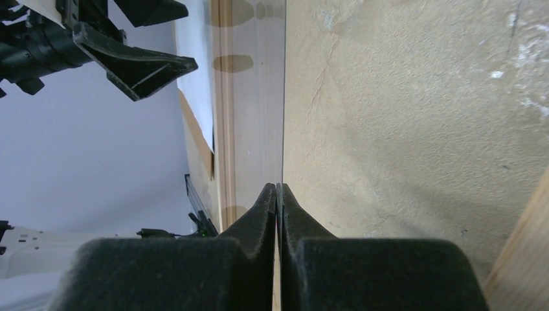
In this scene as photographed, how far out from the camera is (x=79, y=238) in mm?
471

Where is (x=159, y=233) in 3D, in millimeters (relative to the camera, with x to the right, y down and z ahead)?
(-241, 147, 562)

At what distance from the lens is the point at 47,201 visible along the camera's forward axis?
2.276ft

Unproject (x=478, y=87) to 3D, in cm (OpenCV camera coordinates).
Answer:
(7.0, -2.6, 9.8)

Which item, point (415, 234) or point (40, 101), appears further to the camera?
point (40, 101)

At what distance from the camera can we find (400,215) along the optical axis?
0.139 m

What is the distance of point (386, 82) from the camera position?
0.133 m

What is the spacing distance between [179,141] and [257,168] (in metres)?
0.553

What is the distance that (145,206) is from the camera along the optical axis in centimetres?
81.4

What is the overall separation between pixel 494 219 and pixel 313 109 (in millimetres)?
121

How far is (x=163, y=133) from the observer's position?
2.509 feet

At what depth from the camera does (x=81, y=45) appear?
0.248 m

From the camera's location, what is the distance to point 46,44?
294 millimetres

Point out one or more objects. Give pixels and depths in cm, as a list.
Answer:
- pane (280,97): 23.2 cm

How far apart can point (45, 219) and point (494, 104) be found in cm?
92.1

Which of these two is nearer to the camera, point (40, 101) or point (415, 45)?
point (415, 45)

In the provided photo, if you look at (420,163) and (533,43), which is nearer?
(533,43)

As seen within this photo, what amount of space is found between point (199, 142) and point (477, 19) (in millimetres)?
525
